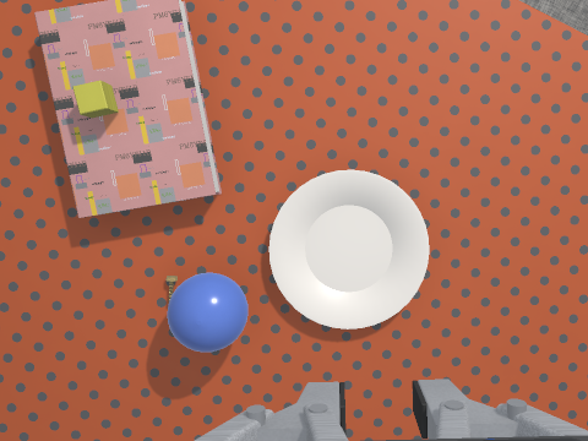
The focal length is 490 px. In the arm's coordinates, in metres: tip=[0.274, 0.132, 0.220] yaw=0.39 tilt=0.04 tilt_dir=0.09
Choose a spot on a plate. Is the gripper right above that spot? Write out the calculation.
Plate: at (349, 249)
Where the gripper would land: (338, 251)
Offset right in the image: about 0.011 m
Offset up in the image: about 0.002 m
Image right, in the arm's axes = (cos(yaw), sin(yaw)) = (cos(0.39), sin(0.39)) = (0.925, 0.380)
Image up, in the arm's axes = (-sin(yaw), cos(yaw)) = (-0.380, 0.925)
Move = offset right * image right + offset up * image up = 0.011 * (0.925, 0.380) + 0.002 * (-0.380, 0.925) = (0.009, 0.006) m
New position = tip + move = (0.274, 0.132) + (0.009, 0.006) = (0.283, 0.138) m
Distance to move = sqrt(0.009^2 + 0.006^2) = 0.011 m
Lined up (within 0.02 m)? 0.011 < 0.02, so yes
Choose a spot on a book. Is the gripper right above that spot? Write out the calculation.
Book: at (148, 99)
Where the gripper would land: (338, 251)
Offset right in the image: about -0.156 m
Offset up in the image: about 0.136 m
Image right, in the arm's axes = (cos(yaw), sin(yaw)) = (cos(0.39), sin(0.39)) = (0.925, 0.380)
Image up, in the arm's axes = (-sin(yaw), cos(yaw)) = (-0.380, 0.925)
Move = offset right * image right + offset up * image up = -0.156 * (0.925, 0.380) + 0.136 * (-0.380, 0.925) = (-0.196, 0.067) m
New position = tip + move = (0.274, 0.132) + (-0.196, 0.067) = (0.078, 0.199) m
Distance to move = sqrt((-0.196)^2 + 0.067^2) = 0.207 m
Lined up (within 0.02 m)? 0.207 >= 0.02, so no
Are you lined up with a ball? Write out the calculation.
Ball: at (207, 312)
Where the gripper would land: (338, 251)
Offset right in the image: about -0.106 m
Offset up in the image: about -0.037 m
Image right, in the arm's axes = (cos(yaw), sin(yaw)) = (cos(0.39), sin(0.39)) = (0.925, 0.380)
Image up, in the arm's axes = (-sin(yaw), cos(yaw)) = (-0.380, 0.925)
Move = offset right * image right + offset up * image up = -0.106 * (0.925, 0.380) + (-0.037) * (-0.380, 0.925) = (-0.084, -0.075) m
New position = tip + move = (0.274, 0.132) + (-0.084, -0.075) = (0.190, 0.057) m
Distance to move = sqrt((-0.084)^2 + (-0.075)^2) = 0.113 m
Lined up (within 0.02 m)? 0.113 >= 0.02, so no
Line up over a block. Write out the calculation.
Block: at (96, 99)
Where the gripper would land: (338, 251)
Offset right in the image: about -0.190 m
Offset up in the image: about 0.132 m
Image right, in the arm's axes = (cos(yaw), sin(yaw)) = (cos(0.39), sin(0.39)) = (0.925, 0.380)
Image up, in the arm's axes = (-sin(yaw), cos(yaw)) = (-0.380, 0.925)
Move = offset right * image right + offset up * image up = -0.190 * (0.925, 0.380) + 0.132 * (-0.380, 0.925) = (-0.226, 0.050) m
New position = tip + move = (0.274, 0.132) + (-0.226, 0.050) = (0.048, 0.182) m
Distance to move = sqrt((-0.226)^2 + 0.050^2) = 0.231 m
Lined up before the move (within 0.02 m)? 0.231 >= 0.02, so no
